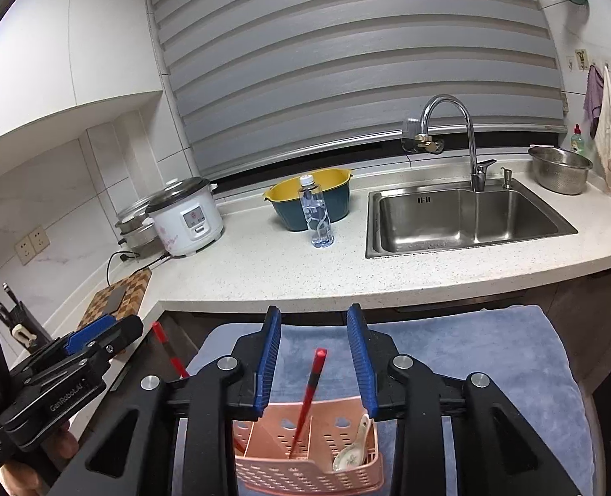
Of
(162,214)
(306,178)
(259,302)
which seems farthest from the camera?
(162,214)

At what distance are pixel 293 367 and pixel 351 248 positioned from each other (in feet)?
1.03

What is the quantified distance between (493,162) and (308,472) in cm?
97.5

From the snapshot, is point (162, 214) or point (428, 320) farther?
point (162, 214)

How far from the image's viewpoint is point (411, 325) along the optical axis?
425 millimetres

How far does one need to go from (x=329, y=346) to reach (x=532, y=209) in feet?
2.40

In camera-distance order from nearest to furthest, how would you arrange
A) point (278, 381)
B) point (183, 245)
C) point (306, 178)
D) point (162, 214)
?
point (278, 381) < point (306, 178) < point (162, 214) < point (183, 245)

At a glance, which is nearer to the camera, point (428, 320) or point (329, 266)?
point (428, 320)

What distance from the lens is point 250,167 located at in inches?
41.66

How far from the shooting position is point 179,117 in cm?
99.0

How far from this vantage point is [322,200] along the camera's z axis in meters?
0.61

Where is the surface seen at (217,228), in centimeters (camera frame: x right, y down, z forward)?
(-31.2, -7.1, 89.3)

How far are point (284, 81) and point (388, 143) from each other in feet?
1.54

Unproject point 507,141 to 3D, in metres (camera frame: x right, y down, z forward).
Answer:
(0.819, -0.440, 0.758)

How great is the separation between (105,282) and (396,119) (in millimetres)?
1358

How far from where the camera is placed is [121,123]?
0.90 meters

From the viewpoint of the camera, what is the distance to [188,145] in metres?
1.06

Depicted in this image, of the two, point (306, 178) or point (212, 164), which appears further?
point (212, 164)

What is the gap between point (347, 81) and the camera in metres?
0.80

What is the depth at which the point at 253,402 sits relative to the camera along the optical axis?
7.0 cm

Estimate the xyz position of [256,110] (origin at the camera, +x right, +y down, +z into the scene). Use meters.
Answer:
(-0.199, -0.547, 0.922)

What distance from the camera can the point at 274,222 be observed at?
894 millimetres

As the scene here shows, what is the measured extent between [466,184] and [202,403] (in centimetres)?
97.4
